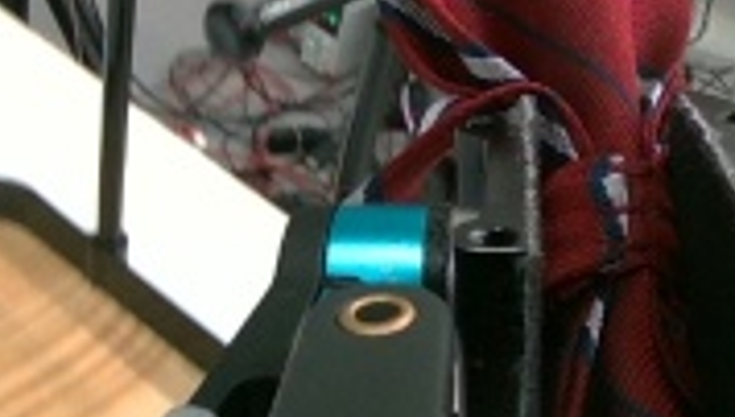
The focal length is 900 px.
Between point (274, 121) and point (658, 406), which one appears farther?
point (274, 121)

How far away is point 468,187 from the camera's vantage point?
0.308 feet

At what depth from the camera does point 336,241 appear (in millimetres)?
82

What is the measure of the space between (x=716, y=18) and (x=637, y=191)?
8.284ft

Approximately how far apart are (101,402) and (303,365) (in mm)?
261

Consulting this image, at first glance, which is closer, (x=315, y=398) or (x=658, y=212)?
(x=315, y=398)

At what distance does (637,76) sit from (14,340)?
0.846 ft

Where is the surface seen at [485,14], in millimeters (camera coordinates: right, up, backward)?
(16, 26, -120)

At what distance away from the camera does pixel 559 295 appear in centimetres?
9.5

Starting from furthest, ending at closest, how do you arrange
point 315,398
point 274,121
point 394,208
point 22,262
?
point 274,121 → point 22,262 → point 394,208 → point 315,398

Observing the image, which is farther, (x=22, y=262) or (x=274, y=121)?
(x=274, y=121)

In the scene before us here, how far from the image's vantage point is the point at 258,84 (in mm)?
1656

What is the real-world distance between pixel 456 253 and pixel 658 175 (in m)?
0.038

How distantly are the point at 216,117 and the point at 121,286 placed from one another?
1.277m

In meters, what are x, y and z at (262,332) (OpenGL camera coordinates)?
(-0.008, -0.010, -0.077)

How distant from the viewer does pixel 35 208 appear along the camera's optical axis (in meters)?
0.346

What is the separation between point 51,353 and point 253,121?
128.1 centimetres

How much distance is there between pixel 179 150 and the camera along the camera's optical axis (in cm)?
44.6

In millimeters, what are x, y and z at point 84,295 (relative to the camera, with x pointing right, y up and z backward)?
(-97, -30, -338)

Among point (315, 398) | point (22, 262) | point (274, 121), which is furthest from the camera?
point (274, 121)

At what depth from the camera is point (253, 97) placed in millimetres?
1643

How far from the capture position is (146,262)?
1.244ft

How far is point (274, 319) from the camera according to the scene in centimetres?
7.7
